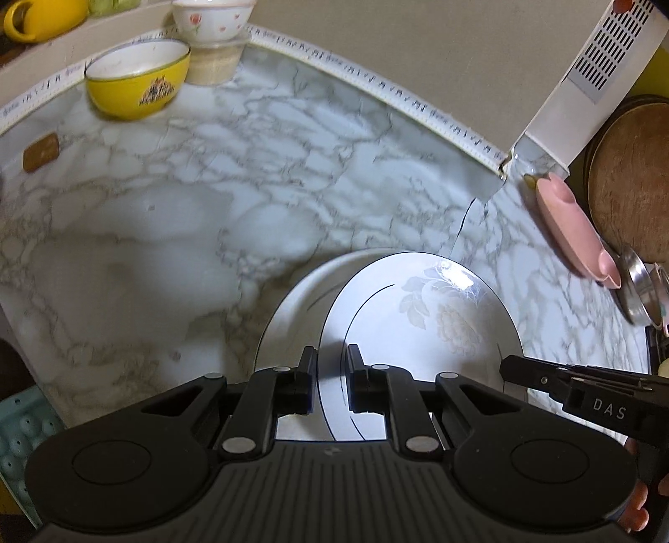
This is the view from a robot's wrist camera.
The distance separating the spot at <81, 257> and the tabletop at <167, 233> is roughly 3 inches.
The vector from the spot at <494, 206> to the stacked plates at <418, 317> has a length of 11 inches.
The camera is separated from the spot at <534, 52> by 8 inches.
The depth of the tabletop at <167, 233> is 9 inches.
